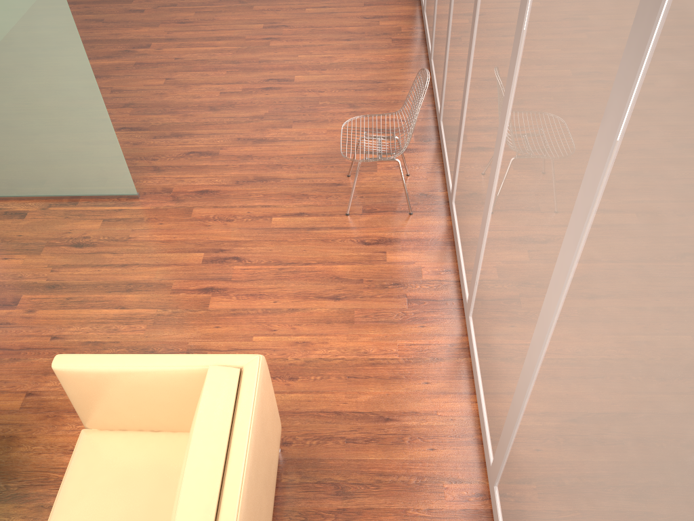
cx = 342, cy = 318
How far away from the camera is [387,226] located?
4.10 m

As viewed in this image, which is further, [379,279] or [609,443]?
[379,279]

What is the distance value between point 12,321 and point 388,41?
4.34m

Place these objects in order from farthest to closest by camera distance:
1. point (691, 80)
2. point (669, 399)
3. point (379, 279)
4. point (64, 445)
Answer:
point (379, 279)
point (64, 445)
point (669, 399)
point (691, 80)

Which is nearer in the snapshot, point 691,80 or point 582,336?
point 691,80

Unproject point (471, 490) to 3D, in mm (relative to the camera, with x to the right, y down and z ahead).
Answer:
(609, 815, 2835)

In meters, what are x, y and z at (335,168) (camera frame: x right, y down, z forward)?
(-0.05, -1.14, 4.56)

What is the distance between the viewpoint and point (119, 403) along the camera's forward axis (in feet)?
8.32

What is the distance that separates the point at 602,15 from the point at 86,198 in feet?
12.8

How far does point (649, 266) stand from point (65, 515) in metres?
2.27

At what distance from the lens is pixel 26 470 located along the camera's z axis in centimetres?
299

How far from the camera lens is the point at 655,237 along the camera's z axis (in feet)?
3.88

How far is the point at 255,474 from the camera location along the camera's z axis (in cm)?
222

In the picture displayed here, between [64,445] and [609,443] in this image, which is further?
[64,445]

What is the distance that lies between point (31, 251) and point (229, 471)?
9.24 feet

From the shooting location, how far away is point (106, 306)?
3.70 meters

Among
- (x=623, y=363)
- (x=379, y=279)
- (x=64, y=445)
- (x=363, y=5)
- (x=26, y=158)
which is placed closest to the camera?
(x=623, y=363)

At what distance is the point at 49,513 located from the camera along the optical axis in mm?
2839

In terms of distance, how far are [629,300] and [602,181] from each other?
1.08ft

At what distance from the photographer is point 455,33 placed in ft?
12.9

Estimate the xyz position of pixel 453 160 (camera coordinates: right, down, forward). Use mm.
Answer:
(747, -1062, 4018)

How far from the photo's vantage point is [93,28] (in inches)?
250

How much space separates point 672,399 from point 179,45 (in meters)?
6.12
